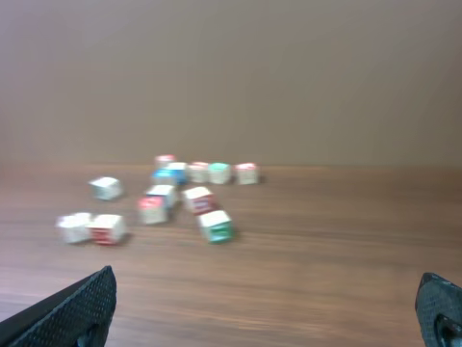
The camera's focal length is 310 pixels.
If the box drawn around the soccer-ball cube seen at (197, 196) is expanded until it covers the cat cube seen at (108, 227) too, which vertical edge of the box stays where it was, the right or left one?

right

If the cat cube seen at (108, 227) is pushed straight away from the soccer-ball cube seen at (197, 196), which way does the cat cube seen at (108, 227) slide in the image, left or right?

left

